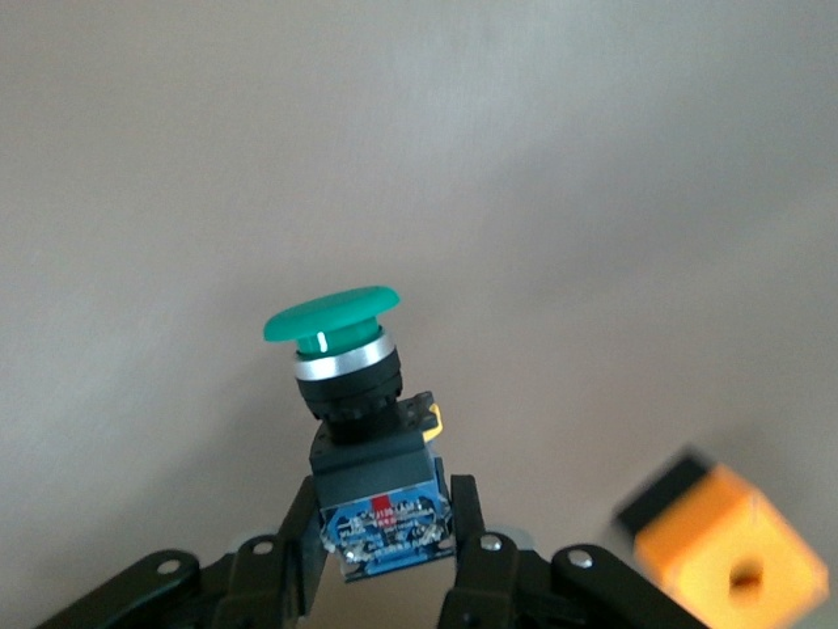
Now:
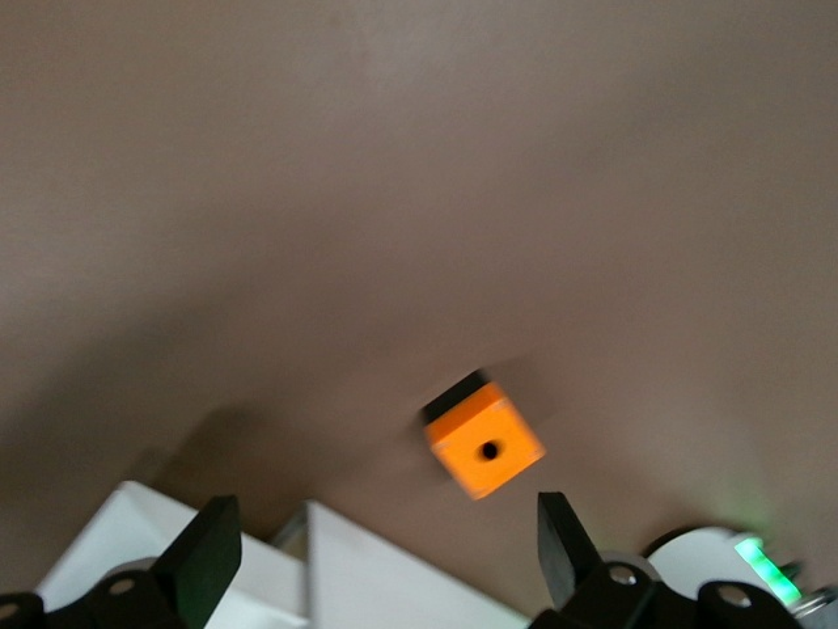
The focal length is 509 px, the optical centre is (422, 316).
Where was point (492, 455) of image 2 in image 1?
[745, 584]
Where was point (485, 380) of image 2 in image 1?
[704, 465]
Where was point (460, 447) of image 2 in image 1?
[701, 582]
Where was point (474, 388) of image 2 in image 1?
[691, 478]
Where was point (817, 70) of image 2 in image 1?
out of view
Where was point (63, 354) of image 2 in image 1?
[134, 491]
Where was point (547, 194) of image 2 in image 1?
[762, 187]
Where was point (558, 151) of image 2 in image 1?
[771, 123]
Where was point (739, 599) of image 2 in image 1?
on the gripper
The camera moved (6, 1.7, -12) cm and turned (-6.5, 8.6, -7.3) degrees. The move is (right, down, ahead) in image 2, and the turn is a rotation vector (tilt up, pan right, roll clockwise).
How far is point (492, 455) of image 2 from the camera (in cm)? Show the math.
Same point in image 1: (745, 584)
Lens distortion: small
Corrected for the turn = (745, 584) rotated by (6.5, -8.6, 7.3) degrees = (606, 527)
Shift in x = 606 - 492 = 114 px
Pixels from centre = 606 - 422 = 184 px
Depth = (focal length * move right - pixels from centre * move ahead) / shift = (509 * 6 - 184 * (-12)) / 114 = (3054 - (-2208)) / 114 = 5262 / 114 = 46.2 cm
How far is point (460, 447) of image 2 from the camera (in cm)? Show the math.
Same point in image 1: (701, 582)
Lens distortion: small
Corrected for the turn = (701, 582) rotated by (6.5, -8.6, 7.3) degrees = (570, 524)
Shift in x = 570 - 460 = 110 px
Pixels from centre = 570 - 422 = 148 px
Depth = (focal length * move right - pixels from centre * move ahead) / shift = (509 * 6 - 148 * (-12)) / 110 = (3054 - (-1776)) / 110 = 4830 / 110 = 43.9 cm
